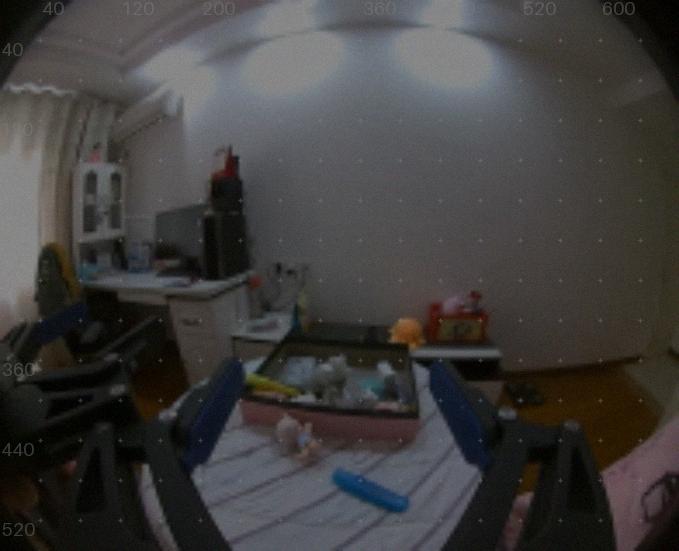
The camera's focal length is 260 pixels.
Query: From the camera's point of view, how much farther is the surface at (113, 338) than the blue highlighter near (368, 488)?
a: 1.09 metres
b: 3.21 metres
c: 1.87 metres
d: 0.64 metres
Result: a
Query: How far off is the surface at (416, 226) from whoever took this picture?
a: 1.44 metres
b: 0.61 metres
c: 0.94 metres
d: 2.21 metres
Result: a
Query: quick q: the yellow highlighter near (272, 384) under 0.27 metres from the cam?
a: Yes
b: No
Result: b
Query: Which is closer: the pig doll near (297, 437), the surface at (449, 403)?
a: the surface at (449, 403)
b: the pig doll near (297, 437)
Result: a
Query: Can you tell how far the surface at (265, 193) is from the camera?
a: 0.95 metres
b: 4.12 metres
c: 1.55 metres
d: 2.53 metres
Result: c
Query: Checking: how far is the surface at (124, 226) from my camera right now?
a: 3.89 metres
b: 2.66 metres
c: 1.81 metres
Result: c
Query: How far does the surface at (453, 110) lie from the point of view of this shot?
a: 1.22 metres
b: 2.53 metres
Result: a
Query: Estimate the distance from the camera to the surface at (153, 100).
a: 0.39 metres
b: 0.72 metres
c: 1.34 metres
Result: c
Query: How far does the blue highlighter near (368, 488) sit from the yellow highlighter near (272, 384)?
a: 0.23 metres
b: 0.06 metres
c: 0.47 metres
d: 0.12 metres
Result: a
